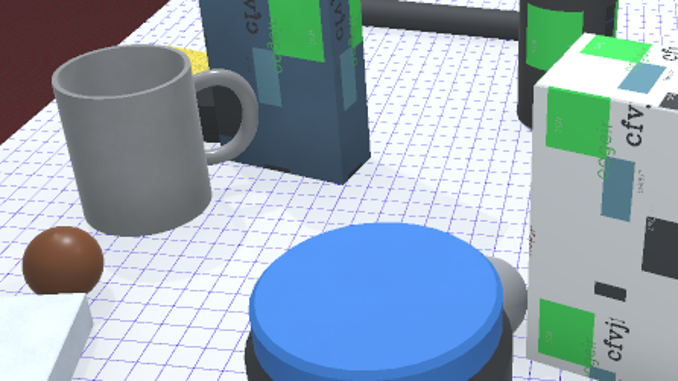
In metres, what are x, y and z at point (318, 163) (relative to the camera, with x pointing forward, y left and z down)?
(0.618, 0.013, -0.017)

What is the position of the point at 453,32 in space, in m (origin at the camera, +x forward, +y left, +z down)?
(0.808, -0.096, -0.133)

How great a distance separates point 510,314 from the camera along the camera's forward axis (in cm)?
45.5

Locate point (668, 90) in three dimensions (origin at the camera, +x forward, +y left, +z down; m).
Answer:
(0.375, -0.132, -0.040)

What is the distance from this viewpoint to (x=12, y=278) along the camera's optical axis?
561 millimetres

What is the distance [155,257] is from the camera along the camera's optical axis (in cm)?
56.7

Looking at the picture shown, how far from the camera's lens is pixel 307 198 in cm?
60.9

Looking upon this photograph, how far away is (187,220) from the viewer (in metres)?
0.595

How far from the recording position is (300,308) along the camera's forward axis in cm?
29.8

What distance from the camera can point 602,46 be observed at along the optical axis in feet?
1.365

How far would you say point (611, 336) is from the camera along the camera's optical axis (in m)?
0.429

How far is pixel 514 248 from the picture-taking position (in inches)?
21.44
